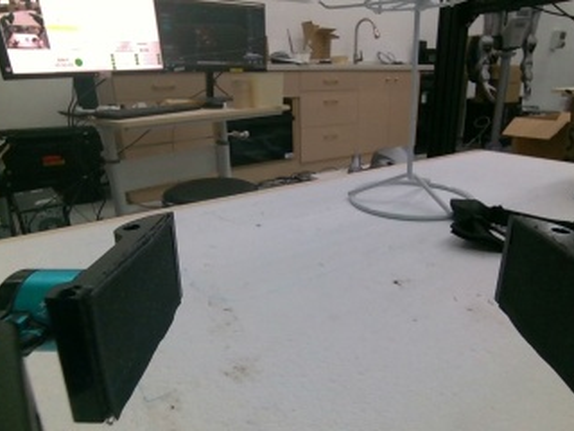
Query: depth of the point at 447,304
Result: 23.8 centimeters
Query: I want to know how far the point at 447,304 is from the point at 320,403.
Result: 11.2 centimeters
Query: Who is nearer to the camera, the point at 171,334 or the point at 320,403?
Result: The point at 320,403
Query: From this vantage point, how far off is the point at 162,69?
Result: 171.9 centimeters
